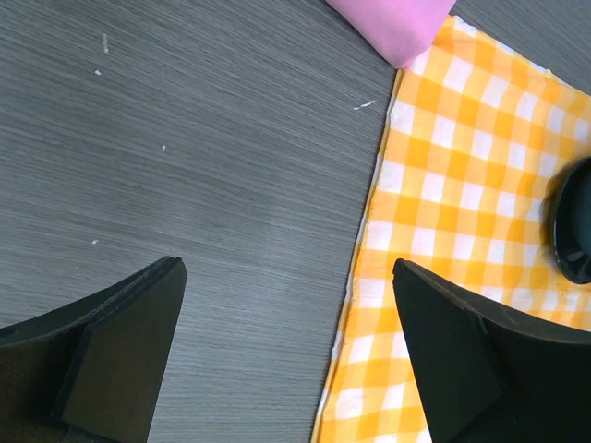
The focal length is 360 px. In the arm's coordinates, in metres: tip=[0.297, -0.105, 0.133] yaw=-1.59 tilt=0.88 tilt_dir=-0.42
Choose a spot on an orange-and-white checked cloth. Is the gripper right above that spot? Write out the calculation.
Orange-and-white checked cloth: at (483, 125)
Spot straight below the gripper: (217, 235)
Gap right in the image ≈ 0.252 m
Gap up in the image ≈ 0.095 m
Image right, in the arm's axes = (cos(yaw), sin(yaw)) = (cos(-1.59), sin(-1.59)) = (-0.019, -1.000)
Image up, in the arm's axes = (-sin(yaw), cos(yaw)) = (1.000, -0.019)
Move = gap right · image right + gap up · image up = 0.252 · (-0.019, -1.000) + 0.095 · (1.000, -0.019) = (0.090, -0.254) m
Target = tip + move = (0.297, -0.105) + (0.090, -0.254) = (0.387, -0.359) m
Distance to move = √(0.090² + (-0.254)²) = 0.269 m
Lined up (within 0.02 m)? 0.269 ≥ 0.02, so no
